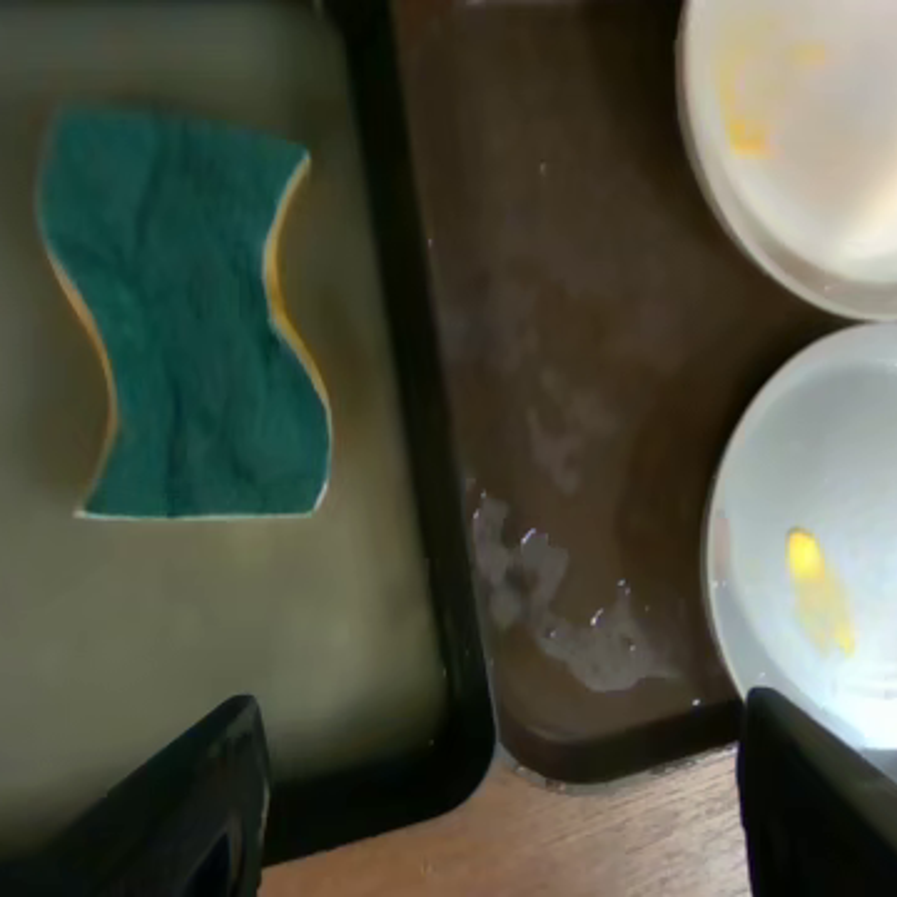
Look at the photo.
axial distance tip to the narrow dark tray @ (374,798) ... 115mm.
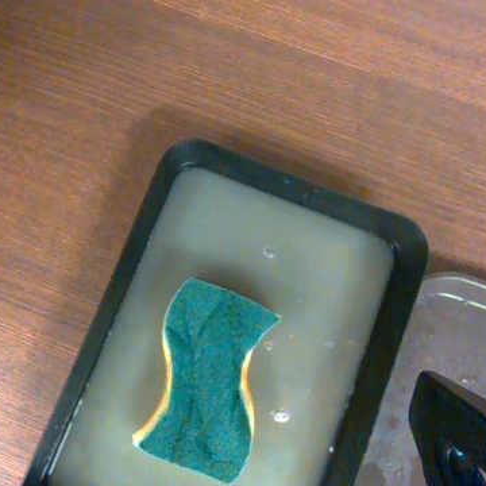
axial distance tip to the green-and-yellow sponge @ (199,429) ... 124mm.
